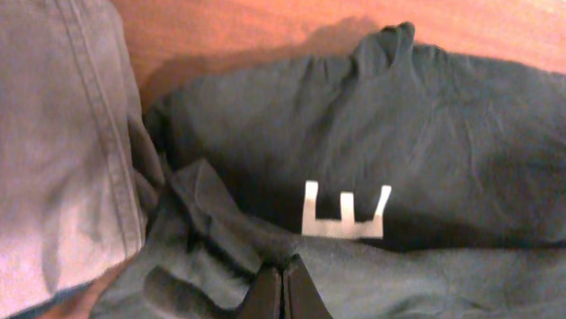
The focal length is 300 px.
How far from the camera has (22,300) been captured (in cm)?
13.7

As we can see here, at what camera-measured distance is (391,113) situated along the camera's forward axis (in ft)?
0.939

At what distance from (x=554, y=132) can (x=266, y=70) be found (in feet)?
1.136

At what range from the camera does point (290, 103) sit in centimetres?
26.2

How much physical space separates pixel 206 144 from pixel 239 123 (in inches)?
1.27

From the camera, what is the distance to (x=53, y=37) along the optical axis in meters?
0.148

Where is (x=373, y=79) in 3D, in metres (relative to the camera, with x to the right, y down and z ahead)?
(0.087, -0.076, 0.286)

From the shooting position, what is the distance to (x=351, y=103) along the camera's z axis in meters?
0.274

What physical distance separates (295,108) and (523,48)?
0.335 metres

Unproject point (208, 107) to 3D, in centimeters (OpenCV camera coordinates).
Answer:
(-5.7, -4.0, 23.2)

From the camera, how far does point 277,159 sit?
254mm

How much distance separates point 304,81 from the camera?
267 mm

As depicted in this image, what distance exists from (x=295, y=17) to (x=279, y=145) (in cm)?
13.3

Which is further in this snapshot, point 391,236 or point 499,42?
point 499,42

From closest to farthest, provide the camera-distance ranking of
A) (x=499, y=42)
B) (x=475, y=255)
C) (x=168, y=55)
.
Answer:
(x=168, y=55), (x=475, y=255), (x=499, y=42)

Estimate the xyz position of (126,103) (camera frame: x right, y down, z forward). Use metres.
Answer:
(-0.092, -0.033, 0.176)

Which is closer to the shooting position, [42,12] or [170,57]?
[42,12]

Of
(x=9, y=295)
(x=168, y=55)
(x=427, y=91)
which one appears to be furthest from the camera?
(x=427, y=91)

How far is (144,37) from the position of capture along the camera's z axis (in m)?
0.248

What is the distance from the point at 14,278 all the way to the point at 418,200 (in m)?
0.293

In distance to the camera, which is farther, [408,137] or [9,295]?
[408,137]

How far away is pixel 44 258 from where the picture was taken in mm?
137

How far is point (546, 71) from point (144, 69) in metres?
0.459
